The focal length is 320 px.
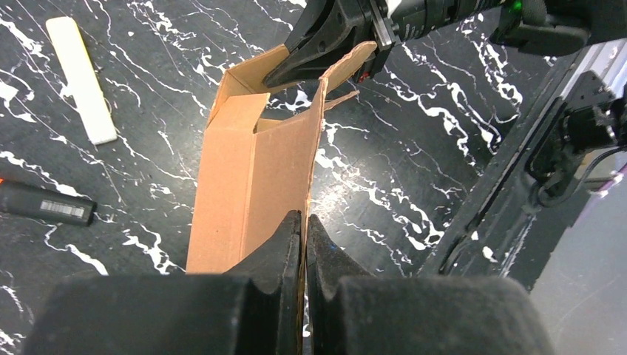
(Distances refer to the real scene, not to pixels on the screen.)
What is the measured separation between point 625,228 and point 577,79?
0.781ft

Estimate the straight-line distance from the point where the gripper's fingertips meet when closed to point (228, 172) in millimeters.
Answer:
94

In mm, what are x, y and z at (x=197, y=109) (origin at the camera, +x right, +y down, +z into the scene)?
(-114, -74, 332)

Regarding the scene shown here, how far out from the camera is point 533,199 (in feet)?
1.45

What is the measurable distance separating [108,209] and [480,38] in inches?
19.80

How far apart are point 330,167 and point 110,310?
340mm

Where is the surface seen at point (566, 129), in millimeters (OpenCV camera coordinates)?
(366, -72, 447)

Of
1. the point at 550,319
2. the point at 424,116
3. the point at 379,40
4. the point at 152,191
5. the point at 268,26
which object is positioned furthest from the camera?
the point at 550,319

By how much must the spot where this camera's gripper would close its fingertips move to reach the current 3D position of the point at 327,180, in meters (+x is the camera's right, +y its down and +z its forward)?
(0.025, -0.017, 0.215)

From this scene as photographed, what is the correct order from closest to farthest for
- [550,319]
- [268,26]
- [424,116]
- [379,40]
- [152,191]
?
[379,40]
[152,191]
[268,26]
[424,116]
[550,319]

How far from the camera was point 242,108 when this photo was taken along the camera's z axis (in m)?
0.25

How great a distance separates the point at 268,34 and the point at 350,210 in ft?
0.72

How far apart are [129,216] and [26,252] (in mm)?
89

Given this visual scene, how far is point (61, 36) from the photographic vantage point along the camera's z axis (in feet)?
0.95

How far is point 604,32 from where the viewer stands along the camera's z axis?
0.23 m

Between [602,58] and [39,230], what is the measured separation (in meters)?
0.77

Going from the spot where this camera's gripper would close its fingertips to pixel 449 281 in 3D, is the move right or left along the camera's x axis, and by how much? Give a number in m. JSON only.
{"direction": "right", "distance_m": 0.017}

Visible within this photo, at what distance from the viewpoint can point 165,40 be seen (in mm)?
328

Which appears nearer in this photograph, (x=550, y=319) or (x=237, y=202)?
(x=237, y=202)

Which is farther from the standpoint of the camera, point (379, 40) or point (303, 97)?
point (303, 97)

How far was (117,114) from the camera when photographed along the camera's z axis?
312 millimetres

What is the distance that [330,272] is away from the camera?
7.9 centimetres

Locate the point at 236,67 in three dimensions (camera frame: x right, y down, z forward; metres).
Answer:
(-0.058, -0.093, 0.262)

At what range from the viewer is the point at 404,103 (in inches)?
15.66

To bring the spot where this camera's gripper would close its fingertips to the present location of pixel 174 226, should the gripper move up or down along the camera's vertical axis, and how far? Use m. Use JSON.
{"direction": "down", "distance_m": 0.028}

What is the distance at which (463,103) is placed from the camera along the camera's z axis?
1.381 ft

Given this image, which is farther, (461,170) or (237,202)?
(461,170)
